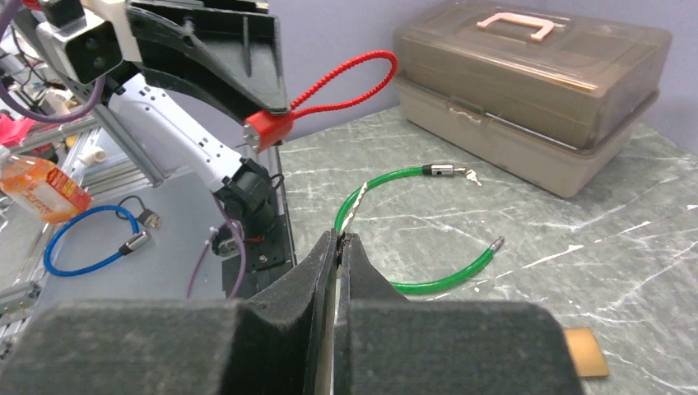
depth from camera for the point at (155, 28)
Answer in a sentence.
In camera coordinates, the point at (155, 28) has a depth of 24.0 centimetres.

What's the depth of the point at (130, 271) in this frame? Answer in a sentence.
The point at (130, 271) appears at a camera distance of 68.5 centimetres.

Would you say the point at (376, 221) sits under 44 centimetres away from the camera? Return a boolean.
False

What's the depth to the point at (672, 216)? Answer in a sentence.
In this image, the depth of the point at (672, 216) is roughly 53.8 centimetres.

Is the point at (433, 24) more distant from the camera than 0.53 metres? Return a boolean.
True

